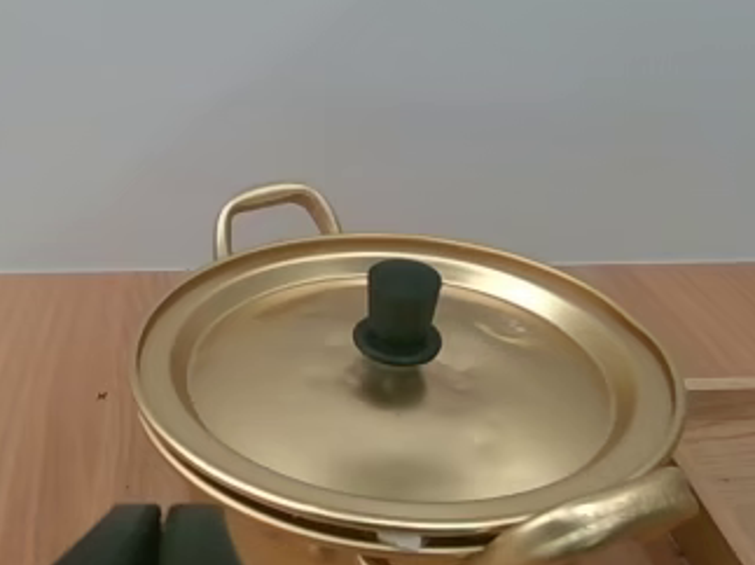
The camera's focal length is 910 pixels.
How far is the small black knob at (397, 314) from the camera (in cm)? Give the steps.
Actual size ≈ 3.2 cm
Edge pixels: (397, 260), (397, 365)
Apparent size = 365 - 260 = 105 px
Distance from the camera = focal length · actual size / apparent size = 910 · 3.2 / 105 = 27.7 cm
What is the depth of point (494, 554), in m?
0.212
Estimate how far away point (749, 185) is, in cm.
48.8
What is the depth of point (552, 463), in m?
0.245
